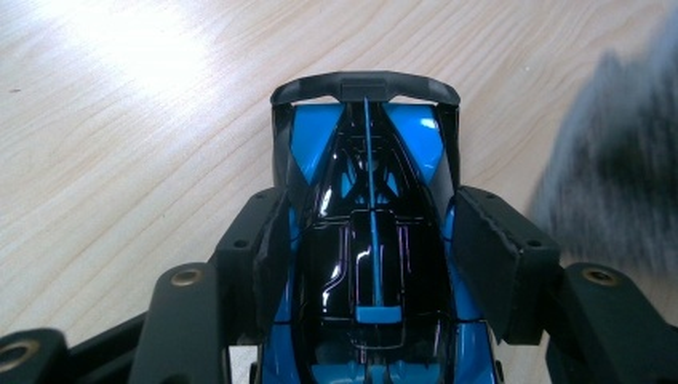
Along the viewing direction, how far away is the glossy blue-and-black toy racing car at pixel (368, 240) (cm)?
8.5 cm
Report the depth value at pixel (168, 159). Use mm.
150 mm
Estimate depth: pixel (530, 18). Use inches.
8.1 in
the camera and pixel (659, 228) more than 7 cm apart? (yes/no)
yes
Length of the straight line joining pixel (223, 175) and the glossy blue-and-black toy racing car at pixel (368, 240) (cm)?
8.6 cm
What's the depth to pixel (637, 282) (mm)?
127 mm
